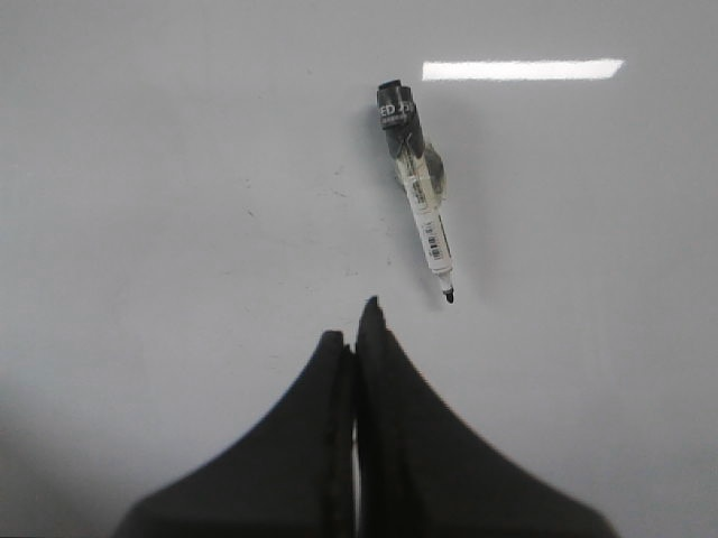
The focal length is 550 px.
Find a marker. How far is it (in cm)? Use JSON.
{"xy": [417, 161], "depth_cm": 30.5}
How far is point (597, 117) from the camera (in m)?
0.317
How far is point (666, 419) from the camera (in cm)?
36.5
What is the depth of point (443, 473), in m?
0.063
